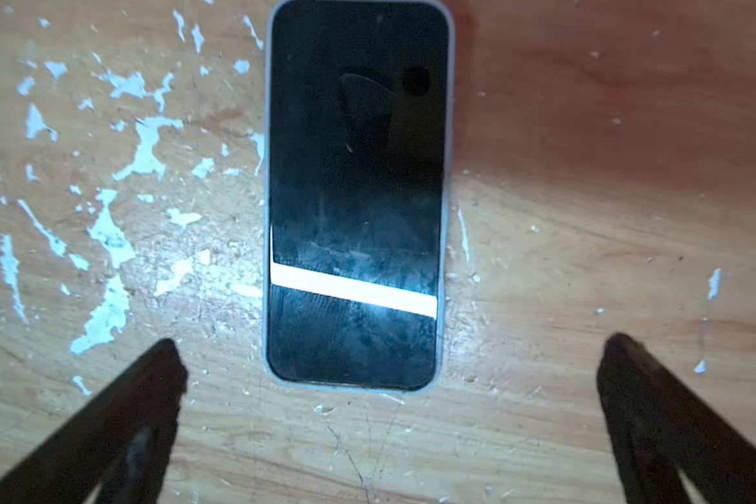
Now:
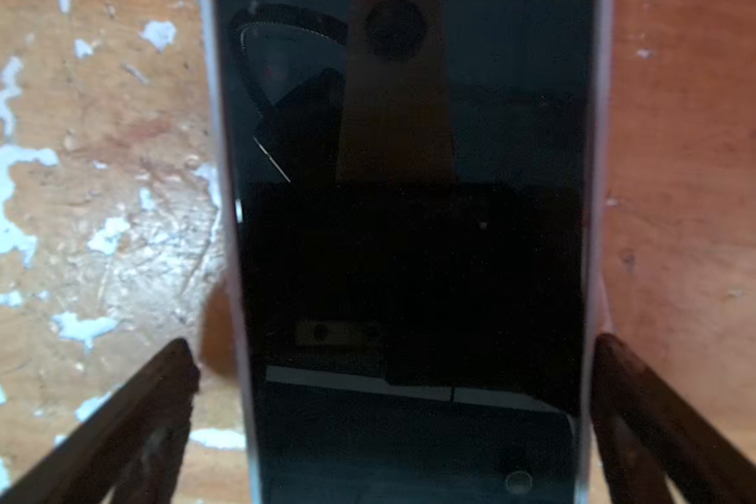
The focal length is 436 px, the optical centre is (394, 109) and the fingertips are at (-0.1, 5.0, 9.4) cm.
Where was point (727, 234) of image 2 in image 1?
[529, 195]
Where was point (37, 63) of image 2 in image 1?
[180, 76]
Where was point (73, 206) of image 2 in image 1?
[187, 150]
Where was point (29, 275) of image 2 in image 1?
[158, 186]
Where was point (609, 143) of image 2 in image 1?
[454, 145]
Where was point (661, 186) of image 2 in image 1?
[493, 165]
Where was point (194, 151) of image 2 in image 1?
[251, 126]
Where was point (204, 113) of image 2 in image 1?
[259, 108]
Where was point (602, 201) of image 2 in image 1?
[457, 172]
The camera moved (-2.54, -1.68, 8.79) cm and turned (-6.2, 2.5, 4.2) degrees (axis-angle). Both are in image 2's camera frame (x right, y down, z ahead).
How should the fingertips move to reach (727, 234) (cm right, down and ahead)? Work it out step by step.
Match in image 1: (529, 195)
Lens distortion: small
Corrected for the turn = (529, 195) rotated by (6.2, -2.5, -4.2) degrees = (511, 137)
Shift in x = 511 - 727 = -216 px
Pixels from centre = 511 - 394 = 117 px
Depth = (focal length * move right - pixels from centre * move ahead) / shift = (436 * (-2.54) - 117 * 8.79) / (-216) = (-1107.44 - 1028.43) / (-216) = -2135.87 / (-216) = 9.9 cm
Right of the camera = (x - centre x) * depth / focal length = (727 - 394) * 9.9 / 436 = 7.6 cm
Down from the camera = (y - centre y) * depth / focal length = (234 - 109) * 9.9 / 436 = 2.8 cm
Offset = (right, down, depth) - fingertips = (7.6, 2.8, 9.9) - (-0.1, 5.0, 9.4) = (7.7, -2.2, 0.5) cm
If I closed now, would that point be between the fingertips? no
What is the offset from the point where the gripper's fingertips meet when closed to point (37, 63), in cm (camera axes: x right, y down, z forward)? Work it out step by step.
Match in image 1: (180, 76)
Lens distortion: small
Corrected for the turn = (180, 76) rotated by (6.2, -2.5, -4.2) degrees = (149, 44)
Shift in x = 149 - 37 = 112 px
Pixels from centre = 149 - 394 = -245 px
Depth = (focal length * move right - pixels from centre * move ahead) / shift = (436 * (-2.54) - (-245) * 8.79) / 112 = (-1107.44 - (-2153.55)) / 112 = 1046.11 / 112 = 9.3 cm
Right of the camera = (x - centre x) * depth / focal length = (37 - 394) * 9.3 / 436 = -7.6 cm
Down from the camera = (y - centre y) * depth / focal length = (63 - 109) * 9.3 / 436 = -1.0 cm
Offset = (right, down, depth) - fingertips = (-7.6, -1.0, 9.3) - (-0.1, 5.0, 9.4) = (-7.5, -6.0, -0.1) cm
If I closed now, would that point be between the fingertips? no
